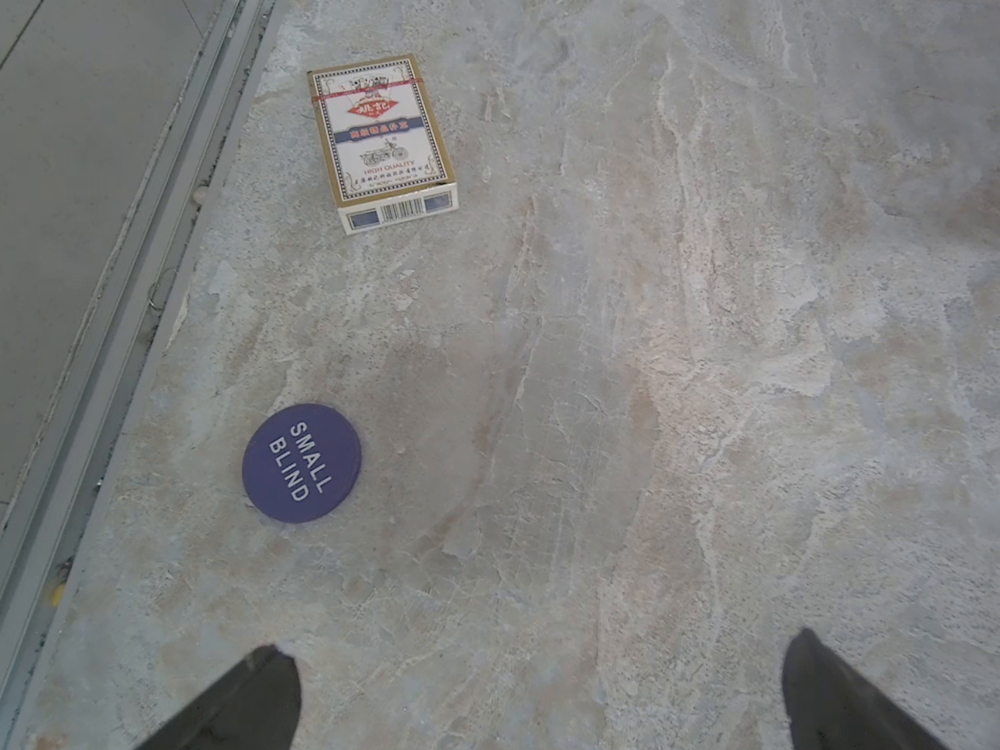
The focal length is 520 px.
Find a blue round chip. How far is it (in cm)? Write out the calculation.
Location: (302, 458)
Edges: (264, 423), (339, 503)
Apparent size = sqrt((339 - 264)^2 + (503 - 423)^2) = 110 px
Physical size: about 4.7 cm
Depth = focal length * physical size / apparent size = 520 * 4.7 / 110 = 22.2 cm
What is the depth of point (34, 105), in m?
0.251
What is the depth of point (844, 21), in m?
0.355
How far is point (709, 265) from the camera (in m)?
0.274
